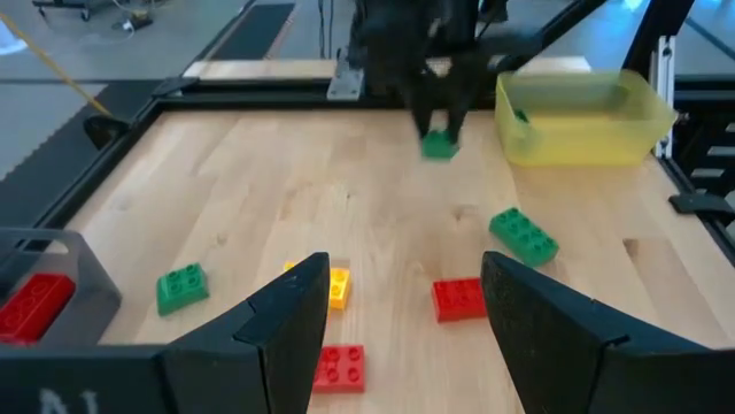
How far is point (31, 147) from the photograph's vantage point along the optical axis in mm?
2118

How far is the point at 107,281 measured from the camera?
13.47 inches

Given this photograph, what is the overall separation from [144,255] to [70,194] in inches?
5.70

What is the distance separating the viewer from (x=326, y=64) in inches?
26.67

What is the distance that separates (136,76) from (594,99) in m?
3.016

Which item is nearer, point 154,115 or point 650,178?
point 650,178

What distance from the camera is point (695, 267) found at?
358mm

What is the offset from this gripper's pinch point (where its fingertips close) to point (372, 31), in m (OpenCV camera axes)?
(-0.008, -0.157, 0.176)

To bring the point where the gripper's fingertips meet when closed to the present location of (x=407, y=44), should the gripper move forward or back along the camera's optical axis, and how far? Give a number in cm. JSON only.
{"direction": "forward", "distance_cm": 17.8}

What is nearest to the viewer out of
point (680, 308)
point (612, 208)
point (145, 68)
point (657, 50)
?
point (680, 308)

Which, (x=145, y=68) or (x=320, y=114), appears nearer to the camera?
(x=320, y=114)

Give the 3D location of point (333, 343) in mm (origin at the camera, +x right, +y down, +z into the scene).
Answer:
(-32, 115, 323)

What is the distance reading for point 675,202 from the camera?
410 millimetres

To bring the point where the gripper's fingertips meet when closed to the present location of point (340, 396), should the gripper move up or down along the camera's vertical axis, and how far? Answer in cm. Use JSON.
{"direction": "down", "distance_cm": 12.7}

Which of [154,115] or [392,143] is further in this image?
[154,115]

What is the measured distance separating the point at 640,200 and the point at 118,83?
3.115 meters

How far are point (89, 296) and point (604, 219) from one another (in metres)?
0.514

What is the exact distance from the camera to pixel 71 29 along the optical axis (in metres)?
3.350

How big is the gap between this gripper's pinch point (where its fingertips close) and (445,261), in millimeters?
277

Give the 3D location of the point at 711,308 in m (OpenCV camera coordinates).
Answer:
(0.303, 0.087, 0.328)

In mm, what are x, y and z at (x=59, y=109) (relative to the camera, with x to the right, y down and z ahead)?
(-2042, -660, 2413)

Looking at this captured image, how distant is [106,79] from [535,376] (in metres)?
3.321

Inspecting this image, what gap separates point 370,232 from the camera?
0.409 meters

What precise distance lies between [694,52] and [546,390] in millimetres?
3379

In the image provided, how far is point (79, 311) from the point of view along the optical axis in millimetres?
310

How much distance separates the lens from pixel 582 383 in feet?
0.207

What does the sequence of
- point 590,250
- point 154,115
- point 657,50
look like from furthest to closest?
point 154,115
point 657,50
point 590,250
